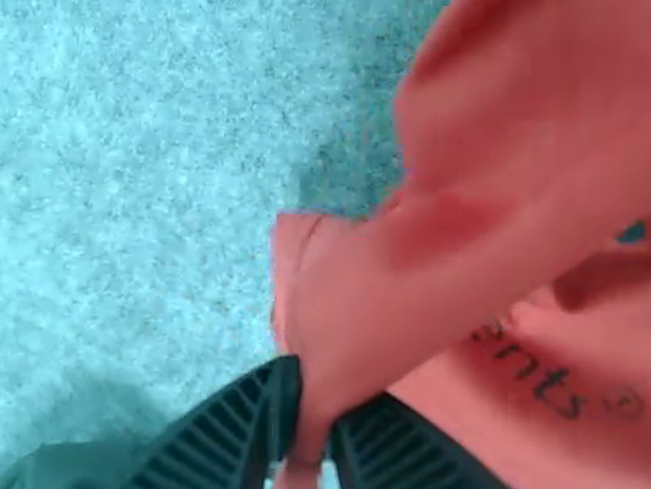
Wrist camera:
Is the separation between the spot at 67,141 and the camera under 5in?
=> no
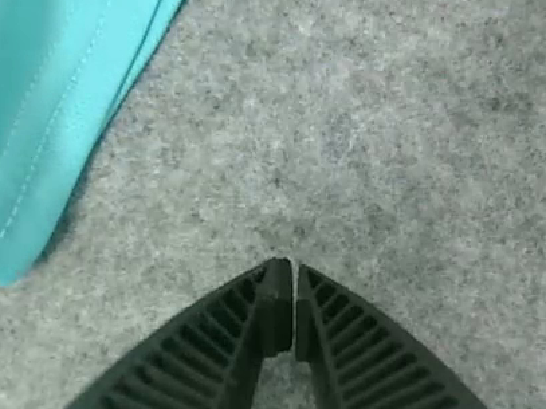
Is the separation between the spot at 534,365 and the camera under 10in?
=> yes
